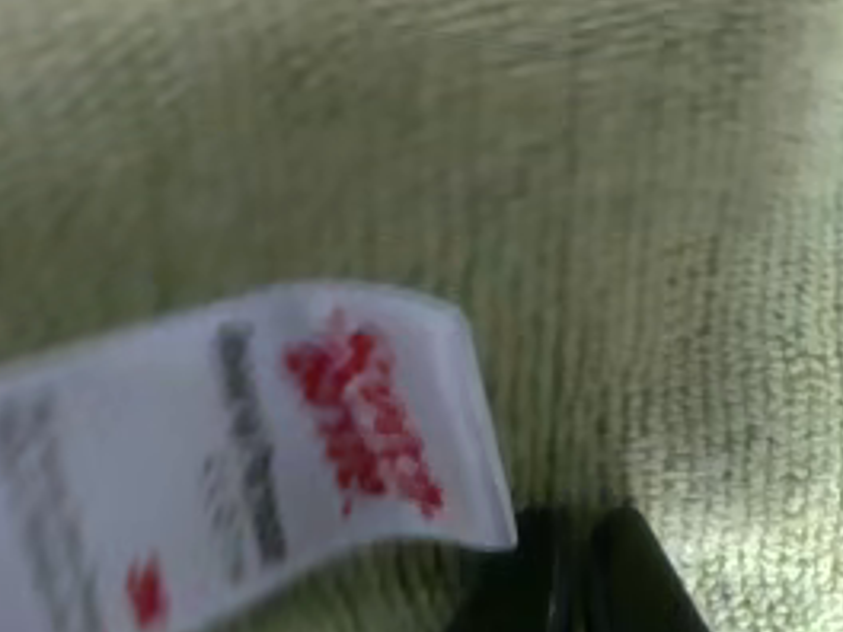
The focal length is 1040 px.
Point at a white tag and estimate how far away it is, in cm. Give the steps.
Position in the image: (103, 493)
Edges: (132, 329), (240, 612)
Size in pixels = √((240 − 132)² + (612 − 329)²) = 303 px
Actual size ≈ 2.6 cm
Distance from the camera = focal length × actual size ÷ size in pixels = 1040 × 2.6 ÷ 303 = 8.9 cm
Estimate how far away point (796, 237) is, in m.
0.101
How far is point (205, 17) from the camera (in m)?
0.080
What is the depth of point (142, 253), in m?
0.083
